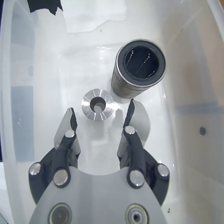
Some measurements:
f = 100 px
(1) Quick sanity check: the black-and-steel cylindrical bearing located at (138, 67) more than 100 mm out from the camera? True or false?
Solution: True.
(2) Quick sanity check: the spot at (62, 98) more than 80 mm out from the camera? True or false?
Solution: True.
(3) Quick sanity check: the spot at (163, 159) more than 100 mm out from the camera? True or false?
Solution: True.
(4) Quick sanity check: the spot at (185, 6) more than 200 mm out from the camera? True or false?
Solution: False.
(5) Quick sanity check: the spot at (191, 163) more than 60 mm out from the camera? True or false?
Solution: True.
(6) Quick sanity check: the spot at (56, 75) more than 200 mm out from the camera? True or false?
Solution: False.
